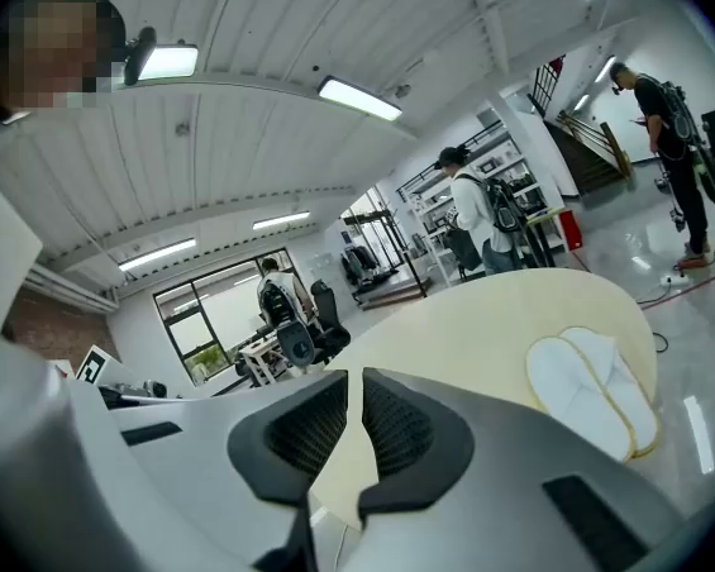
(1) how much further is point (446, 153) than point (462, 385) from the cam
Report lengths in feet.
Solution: approximately 2.9 feet
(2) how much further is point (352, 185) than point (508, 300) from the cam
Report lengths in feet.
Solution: approximately 12.0 feet
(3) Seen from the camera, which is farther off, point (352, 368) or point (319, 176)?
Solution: point (319, 176)
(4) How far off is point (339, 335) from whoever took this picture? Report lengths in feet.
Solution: approximately 7.6 feet
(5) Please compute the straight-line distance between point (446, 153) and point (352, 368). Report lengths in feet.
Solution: approximately 5.3 feet
